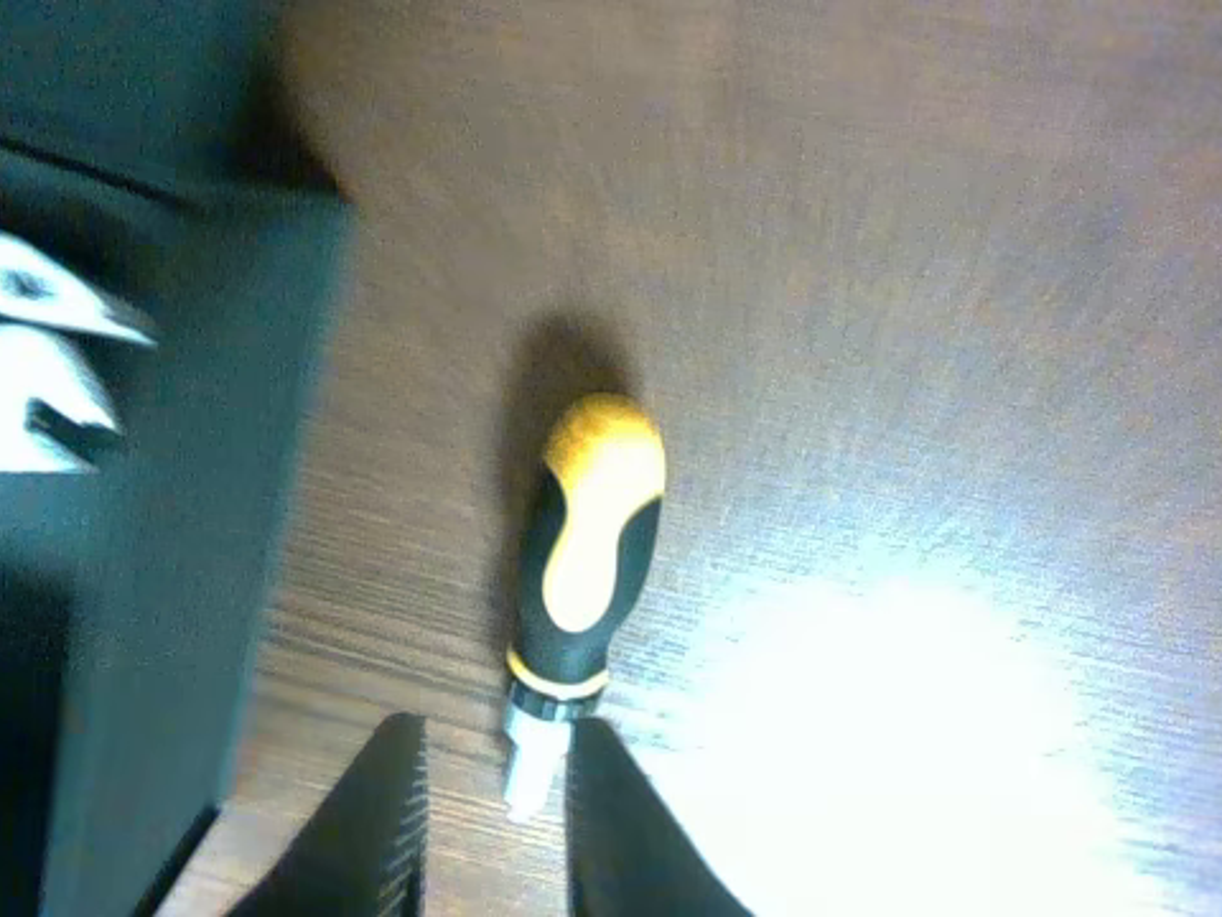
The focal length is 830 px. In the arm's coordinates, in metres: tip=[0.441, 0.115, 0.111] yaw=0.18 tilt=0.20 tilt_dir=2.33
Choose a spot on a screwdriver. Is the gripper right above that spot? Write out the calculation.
Screwdriver: pixel (594, 518)
Going straight down, the gripper lands at: (540, 518)
Offset right in the picture: about 0.012 m
Offset up in the picture: about 0.002 m
Picture right, in the arm's axes = (cos(yaw), sin(yaw)) = (cos(0.18), sin(0.18)) = (0.984, 0.179)
Picture up, in the arm's axes = (-sin(yaw), cos(yaw)) = (-0.179, 0.984)
Move = offset right * picture right + offset up * picture up = 0.012 * (0.984, 0.179) + 0.002 * (-0.179, 0.984) = (0.011, 0.004) m
Goal = tip + move = (0.441, 0.115) + (0.011, 0.004) = (0.452, 0.119) m
Length of the move = sqrt(0.011^2 + 0.004^2) = 0.012 m
Lined up (within 0.02 m)? 0.012 < 0.02, so yes
